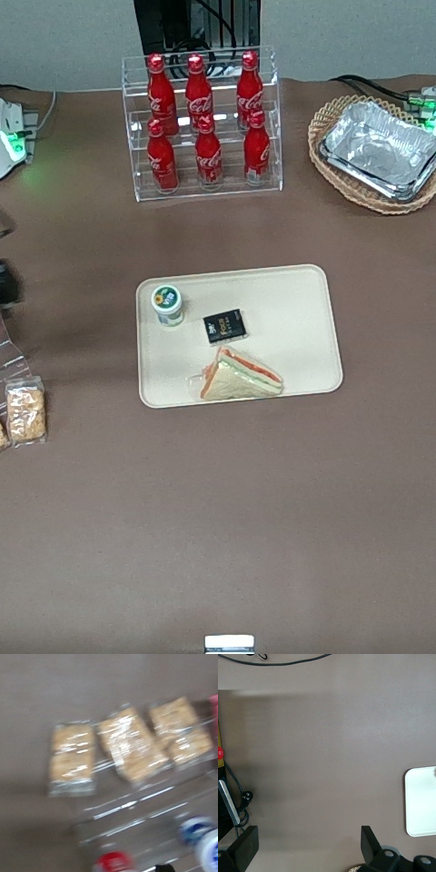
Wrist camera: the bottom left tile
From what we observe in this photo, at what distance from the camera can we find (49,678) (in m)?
0.518

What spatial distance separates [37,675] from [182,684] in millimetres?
237

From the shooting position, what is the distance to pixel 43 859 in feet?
1.800

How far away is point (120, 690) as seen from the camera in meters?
0.541

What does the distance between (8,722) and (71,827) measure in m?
0.199

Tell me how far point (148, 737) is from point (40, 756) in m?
0.171

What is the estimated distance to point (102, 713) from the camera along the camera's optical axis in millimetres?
539

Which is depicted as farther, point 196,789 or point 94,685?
point 196,789

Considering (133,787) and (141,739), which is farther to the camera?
(133,787)

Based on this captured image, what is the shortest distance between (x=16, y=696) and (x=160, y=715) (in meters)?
0.226

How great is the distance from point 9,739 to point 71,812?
0.510ft

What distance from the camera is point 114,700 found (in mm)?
541

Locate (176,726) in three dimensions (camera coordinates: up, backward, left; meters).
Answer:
(0.057, -0.527, -0.104)

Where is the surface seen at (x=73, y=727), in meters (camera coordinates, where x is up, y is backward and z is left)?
(0.055, -0.516, 0.056)

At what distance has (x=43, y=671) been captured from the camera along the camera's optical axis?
20.29 inches

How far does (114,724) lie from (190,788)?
174 mm

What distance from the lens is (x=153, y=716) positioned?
1.745 feet

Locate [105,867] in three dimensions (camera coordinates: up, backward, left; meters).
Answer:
(-0.137, -0.443, 0.005)

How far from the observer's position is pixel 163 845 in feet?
1.918

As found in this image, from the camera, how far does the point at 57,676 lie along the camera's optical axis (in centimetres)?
52.0

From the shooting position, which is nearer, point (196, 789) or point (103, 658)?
point (103, 658)
